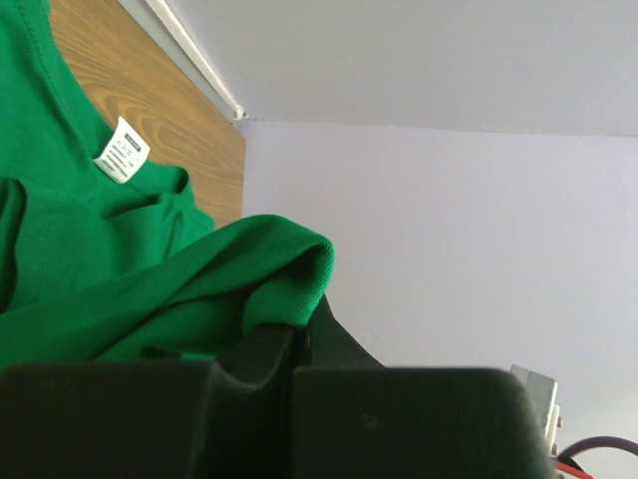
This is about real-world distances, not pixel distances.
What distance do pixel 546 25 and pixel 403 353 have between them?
0.442 meters

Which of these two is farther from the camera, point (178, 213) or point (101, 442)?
point (178, 213)

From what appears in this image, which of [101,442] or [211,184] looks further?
[211,184]

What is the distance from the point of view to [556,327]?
0.567m

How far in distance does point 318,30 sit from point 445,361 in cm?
47.4

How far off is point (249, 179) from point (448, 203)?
30.0 cm

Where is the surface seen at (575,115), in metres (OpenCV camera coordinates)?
(0.329, -0.168, 0.500)

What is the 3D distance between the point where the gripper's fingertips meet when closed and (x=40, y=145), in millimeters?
139

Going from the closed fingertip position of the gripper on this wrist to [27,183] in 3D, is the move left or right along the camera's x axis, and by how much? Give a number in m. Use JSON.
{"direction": "left", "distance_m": 0.121}

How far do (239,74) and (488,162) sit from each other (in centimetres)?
37.5

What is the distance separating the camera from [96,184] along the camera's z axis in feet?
0.681

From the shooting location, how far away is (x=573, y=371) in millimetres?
565

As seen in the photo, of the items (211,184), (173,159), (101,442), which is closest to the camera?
(101,442)

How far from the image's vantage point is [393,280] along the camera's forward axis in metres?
0.588

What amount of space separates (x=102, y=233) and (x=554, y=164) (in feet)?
1.955

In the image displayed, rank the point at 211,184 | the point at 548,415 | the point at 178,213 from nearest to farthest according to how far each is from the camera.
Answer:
1. the point at 548,415
2. the point at 178,213
3. the point at 211,184

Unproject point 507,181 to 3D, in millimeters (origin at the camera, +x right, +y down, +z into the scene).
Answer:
(275, -95, 574)

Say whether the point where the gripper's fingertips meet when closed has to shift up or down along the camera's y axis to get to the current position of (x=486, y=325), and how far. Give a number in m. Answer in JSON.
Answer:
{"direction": "down", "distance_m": 0.104}

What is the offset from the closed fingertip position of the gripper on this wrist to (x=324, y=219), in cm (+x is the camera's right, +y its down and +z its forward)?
(1.0, -5.6, 44.3)

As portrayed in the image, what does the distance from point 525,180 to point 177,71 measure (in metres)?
0.493

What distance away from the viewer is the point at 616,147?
56.4 cm

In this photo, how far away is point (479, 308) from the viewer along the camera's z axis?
578mm

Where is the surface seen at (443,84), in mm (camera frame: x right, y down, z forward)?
(135, -179, 432)

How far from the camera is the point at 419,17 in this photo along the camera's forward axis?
1.019ft

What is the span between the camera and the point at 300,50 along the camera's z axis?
14.71 inches

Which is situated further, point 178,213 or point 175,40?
point 175,40

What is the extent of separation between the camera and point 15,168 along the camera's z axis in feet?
0.536
